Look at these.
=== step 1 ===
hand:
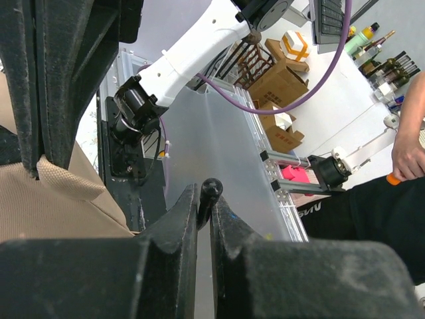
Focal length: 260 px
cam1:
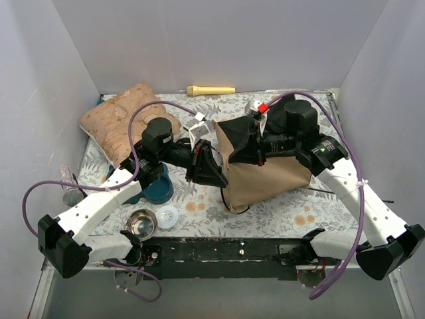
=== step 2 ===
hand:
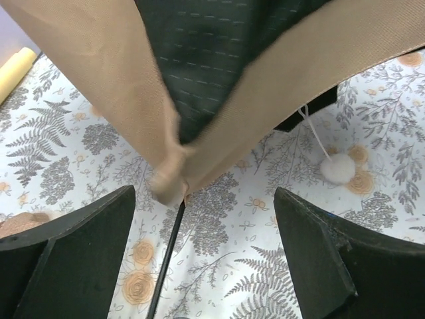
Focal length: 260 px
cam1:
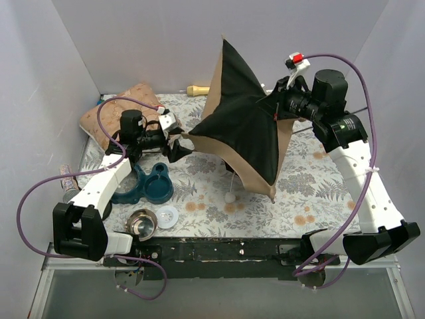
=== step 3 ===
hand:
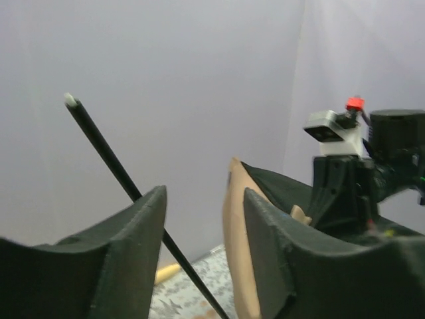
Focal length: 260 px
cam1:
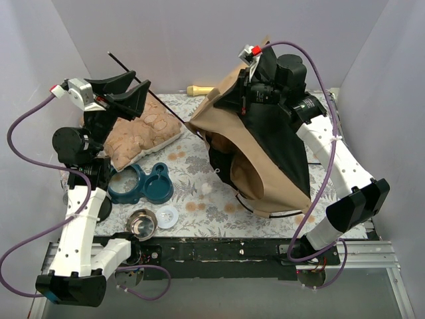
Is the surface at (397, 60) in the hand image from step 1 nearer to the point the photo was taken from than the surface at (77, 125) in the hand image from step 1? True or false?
False.
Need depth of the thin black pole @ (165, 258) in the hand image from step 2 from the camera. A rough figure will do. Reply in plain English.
About 0.3 m from the camera.
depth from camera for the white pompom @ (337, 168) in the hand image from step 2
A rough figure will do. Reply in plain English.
0.4 m.
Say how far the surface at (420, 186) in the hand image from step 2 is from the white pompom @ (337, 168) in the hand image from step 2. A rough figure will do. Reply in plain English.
Around 0.1 m.
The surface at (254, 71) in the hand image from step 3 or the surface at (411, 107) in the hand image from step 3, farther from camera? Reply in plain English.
It would be the surface at (254, 71) in the hand image from step 3.
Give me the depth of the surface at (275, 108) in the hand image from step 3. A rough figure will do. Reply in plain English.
Around 1.0 m.
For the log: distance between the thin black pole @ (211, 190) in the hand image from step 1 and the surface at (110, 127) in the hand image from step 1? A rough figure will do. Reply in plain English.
0.5 m
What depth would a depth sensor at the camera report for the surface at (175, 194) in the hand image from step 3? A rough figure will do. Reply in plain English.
About 0.8 m from the camera.
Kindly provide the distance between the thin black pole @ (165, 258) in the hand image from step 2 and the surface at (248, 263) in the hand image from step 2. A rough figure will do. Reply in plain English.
Just about 0.1 m.
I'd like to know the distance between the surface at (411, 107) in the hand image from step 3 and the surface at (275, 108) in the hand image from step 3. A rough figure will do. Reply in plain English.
They're about 0.4 m apart.
